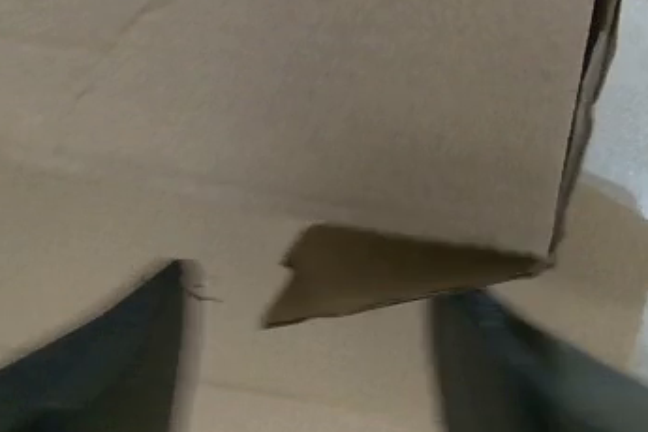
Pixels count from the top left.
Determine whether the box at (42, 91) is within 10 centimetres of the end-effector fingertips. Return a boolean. true
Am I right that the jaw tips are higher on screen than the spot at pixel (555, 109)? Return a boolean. false
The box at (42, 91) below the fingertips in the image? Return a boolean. false
